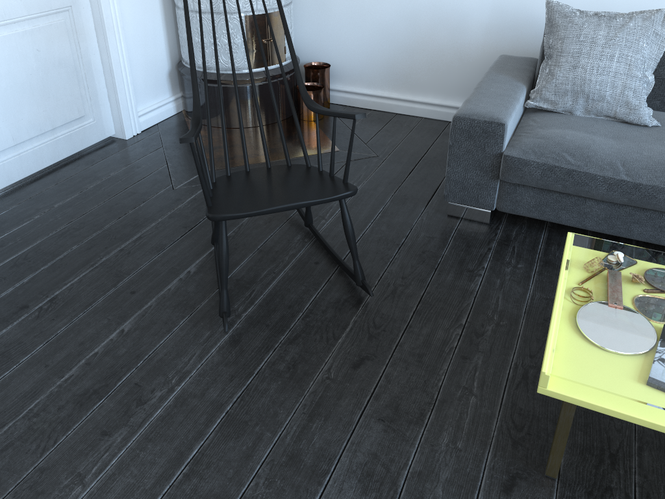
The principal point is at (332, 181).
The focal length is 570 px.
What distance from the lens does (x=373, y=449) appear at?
1.50 metres

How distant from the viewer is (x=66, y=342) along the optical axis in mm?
1856

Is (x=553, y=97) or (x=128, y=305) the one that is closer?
(x=128, y=305)

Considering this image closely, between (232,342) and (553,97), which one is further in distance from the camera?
(553,97)

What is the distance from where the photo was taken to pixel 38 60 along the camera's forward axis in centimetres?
279

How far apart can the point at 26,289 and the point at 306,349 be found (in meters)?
1.09

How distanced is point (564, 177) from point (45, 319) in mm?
1954

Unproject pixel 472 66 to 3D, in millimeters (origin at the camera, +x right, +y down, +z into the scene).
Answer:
(825, -676, 3372)

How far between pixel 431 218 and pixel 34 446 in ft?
5.52

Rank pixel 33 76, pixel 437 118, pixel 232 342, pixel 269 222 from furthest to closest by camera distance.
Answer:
1. pixel 437 118
2. pixel 33 76
3. pixel 269 222
4. pixel 232 342

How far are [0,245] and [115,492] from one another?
4.48 ft

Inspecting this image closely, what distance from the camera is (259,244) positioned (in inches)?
92.7

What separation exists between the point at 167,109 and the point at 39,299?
1786 mm

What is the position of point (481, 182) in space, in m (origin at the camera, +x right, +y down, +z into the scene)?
(0.62, 0.00, 2.39)

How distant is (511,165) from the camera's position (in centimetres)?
228

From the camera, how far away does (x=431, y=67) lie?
3.48 meters

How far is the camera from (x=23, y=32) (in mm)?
2694

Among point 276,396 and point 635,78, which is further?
point 635,78

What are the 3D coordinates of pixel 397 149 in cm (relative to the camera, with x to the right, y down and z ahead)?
(36, -18, 320)

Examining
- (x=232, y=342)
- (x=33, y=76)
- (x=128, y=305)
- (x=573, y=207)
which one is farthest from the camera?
(x=33, y=76)

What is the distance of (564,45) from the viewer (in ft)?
8.29

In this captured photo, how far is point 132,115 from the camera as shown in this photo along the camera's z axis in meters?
3.34

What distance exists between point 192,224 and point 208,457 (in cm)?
118
